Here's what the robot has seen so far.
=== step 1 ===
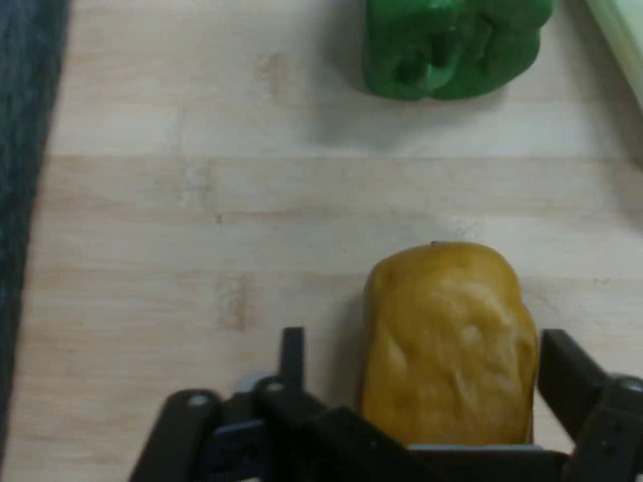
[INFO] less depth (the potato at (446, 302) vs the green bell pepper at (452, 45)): the potato
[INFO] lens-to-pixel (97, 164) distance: 24.5 cm
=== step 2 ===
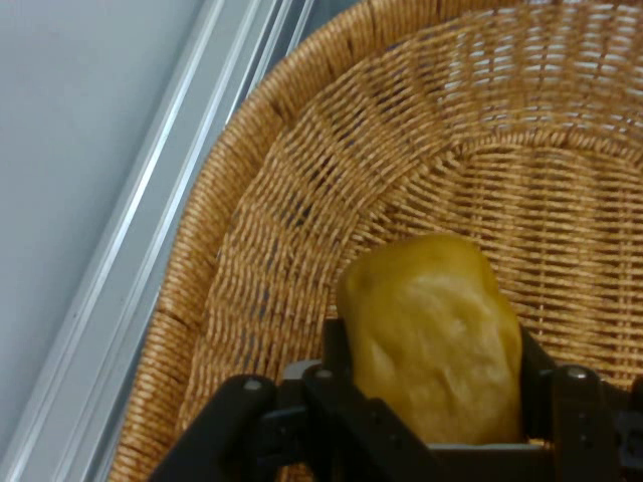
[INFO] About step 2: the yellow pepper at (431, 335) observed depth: 14.9 cm
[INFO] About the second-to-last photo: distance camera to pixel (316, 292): 22.8 cm
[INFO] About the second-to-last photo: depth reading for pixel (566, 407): 15.5 cm
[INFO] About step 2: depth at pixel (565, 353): 23.5 cm
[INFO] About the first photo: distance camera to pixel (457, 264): 17.6 cm
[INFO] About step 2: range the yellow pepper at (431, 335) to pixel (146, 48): 32.0 cm
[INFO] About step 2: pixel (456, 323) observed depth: 15.1 cm
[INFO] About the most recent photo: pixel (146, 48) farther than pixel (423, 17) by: 15.3 cm
